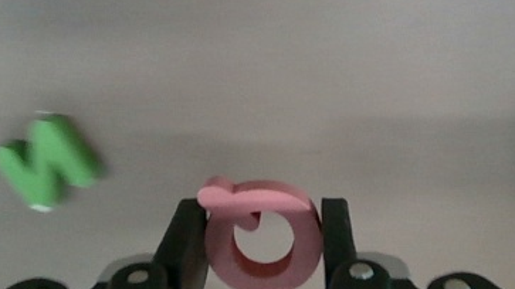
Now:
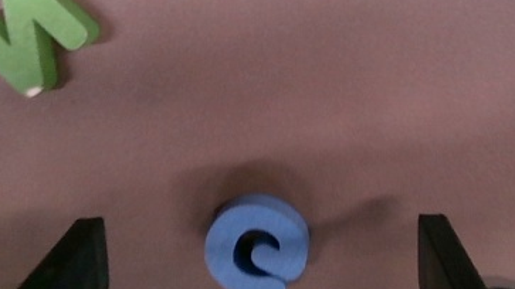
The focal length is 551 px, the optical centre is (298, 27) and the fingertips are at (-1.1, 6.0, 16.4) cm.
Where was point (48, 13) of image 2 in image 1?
[62, 158]
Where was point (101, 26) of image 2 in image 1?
[97, 170]
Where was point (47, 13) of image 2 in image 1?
[61, 158]
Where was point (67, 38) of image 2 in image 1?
[71, 178]
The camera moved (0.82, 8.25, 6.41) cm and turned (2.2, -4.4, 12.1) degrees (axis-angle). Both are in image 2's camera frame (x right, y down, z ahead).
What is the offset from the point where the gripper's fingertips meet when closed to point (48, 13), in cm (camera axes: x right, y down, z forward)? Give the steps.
Match in image 1: (62, 158)
Lens distortion: small
With the camera's turn undone = (62, 158) rotated by (-2.2, 4.4, -12.1) degrees = (142, 218)
Disparity in y = 218 - 13 = 205 px
Pixels from centre = 218 - 27 = 191 px
Depth = (focal length * move down - pixels from centre * move ahead) / disparity = (551 * 8.25 - 191 * 6.41) / 205 = (4545.75 - 1224.31) / 205 = 3321.44 / 205 = 16.2 cm
Right of the camera = (x - centre x) * depth / focal length = (48 - 298) * 16.2 / 551 = -7.4 cm
Down from the camera = (y - centre y) * depth / focal length = (13 - 27) * 16.2 / 551 = -0.4 cm
Offset = (right, down, depth) - fingertips = (-7.4, -0.4, 16.2) - (-1.1, 6.0, 16.4) = (-6.3, -6.4, -0.2) cm
Would closing now pinch that exact spot? no
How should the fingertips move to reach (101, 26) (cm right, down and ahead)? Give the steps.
Match in image 1: (97, 170)
Lens distortion: small
With the camera's turn undone = (97, 170) rotated by (-2.2, 4.4, -12.1) degrees = (177, 224)
Disparity in y = 224 - 26 = 198 px
Pixels from centre = 224 - 27 = 197 px
Depth = (focal length * move down - pixels from centre * move ahead) / disparity = (551 * 8.25 - 197 * 6.41) / 198 = (4545.75 - 1262.77) / 198 = 3282.98 / 198 = 16.6 cm
Right of the camera = (x - centre x) * depth / focal length = (101 - 298) * 16.6 / 551 = -5.9 cm
Down from the camera = (y - centre y) * depth / focal length = (26 - 27) * 16.6 / 551 = 0.0 cm
Offset = (right, down, depth) - fingertips = (-5.9, 0.0, 16.6) - (-1.1, 6.0, 16.4) = (-4.8, -6.0, 0.2) cm
Would closing now pinch that exact spot? no
